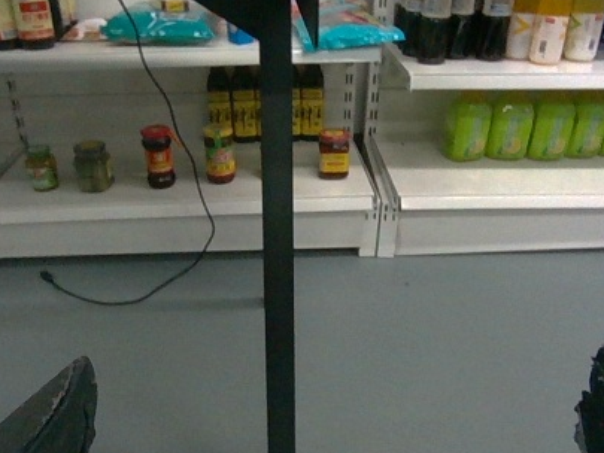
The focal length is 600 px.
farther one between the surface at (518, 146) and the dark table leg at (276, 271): The surface at (518, 146)
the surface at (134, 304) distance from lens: 1.28 m
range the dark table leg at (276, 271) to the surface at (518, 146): 1.03 m
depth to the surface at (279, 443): 0.74 m
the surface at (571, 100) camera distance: 1.47 m
